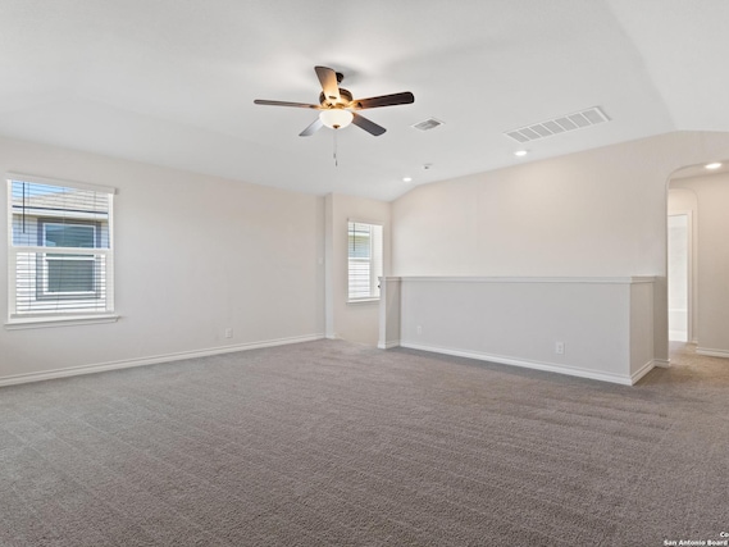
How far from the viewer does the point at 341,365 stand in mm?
4929

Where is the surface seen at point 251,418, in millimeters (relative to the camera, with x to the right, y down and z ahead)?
(-895, 1149, 3133)

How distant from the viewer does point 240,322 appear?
595 cm

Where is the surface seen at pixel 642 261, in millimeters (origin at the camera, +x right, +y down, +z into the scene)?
(3407, -142, 4845)

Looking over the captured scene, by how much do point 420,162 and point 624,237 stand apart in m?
2.85

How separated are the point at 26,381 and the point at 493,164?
6.40 m

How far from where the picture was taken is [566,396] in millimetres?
3659

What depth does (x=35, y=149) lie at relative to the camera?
4240 mm

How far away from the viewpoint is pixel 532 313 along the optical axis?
4777 mm

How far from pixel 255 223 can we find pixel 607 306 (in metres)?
4.83

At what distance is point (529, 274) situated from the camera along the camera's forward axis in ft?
19.1

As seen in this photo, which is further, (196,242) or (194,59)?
(196,242)

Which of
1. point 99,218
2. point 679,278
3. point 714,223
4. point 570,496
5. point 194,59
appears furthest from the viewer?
point 679,278

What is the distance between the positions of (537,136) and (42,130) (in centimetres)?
541

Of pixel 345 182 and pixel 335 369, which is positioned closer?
pixel 335 369

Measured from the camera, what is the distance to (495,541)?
5.54 ft

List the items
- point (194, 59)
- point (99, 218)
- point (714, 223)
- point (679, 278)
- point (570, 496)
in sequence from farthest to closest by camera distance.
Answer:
point (679, 278)
point (714, 223)
point (99, 218)
point (194, 59)
point (570, 496)

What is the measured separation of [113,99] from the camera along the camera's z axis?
3691 millimetres

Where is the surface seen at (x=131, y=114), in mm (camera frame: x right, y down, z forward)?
(-2364, -1611, 4000)

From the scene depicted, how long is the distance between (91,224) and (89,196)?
1.08ft

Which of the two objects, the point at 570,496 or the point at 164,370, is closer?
the point at 570,496

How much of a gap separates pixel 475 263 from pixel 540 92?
3.18 metres

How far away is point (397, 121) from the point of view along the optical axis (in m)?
4.32
